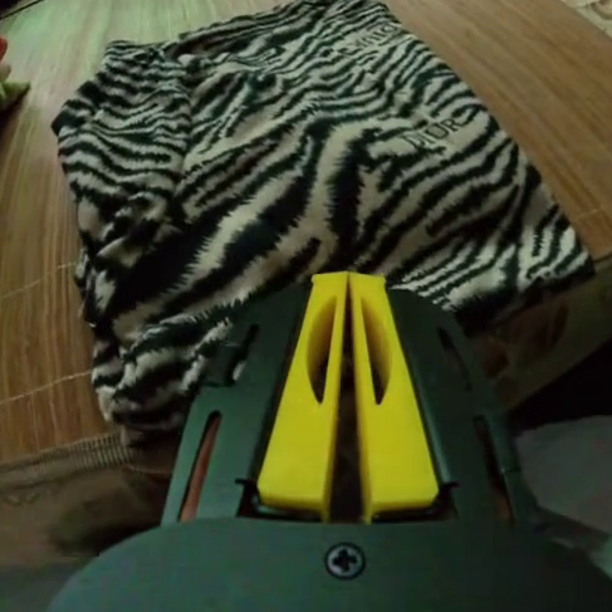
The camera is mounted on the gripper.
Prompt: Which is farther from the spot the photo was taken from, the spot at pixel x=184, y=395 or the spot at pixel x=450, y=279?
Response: the spot at pixel x=450, y=279

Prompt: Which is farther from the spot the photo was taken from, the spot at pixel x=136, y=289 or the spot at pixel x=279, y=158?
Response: the spot at pixel x=279, y=158

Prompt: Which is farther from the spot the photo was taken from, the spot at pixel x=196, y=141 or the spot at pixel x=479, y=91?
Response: the spot at pixel x=479, y=91

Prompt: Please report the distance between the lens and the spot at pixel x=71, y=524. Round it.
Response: 8 inches

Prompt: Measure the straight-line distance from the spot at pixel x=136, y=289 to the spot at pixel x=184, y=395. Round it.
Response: 3 inches

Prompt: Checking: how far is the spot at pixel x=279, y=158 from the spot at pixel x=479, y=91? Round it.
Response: 13 inches

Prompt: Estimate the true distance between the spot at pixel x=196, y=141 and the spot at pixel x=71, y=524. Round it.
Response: 12 inches

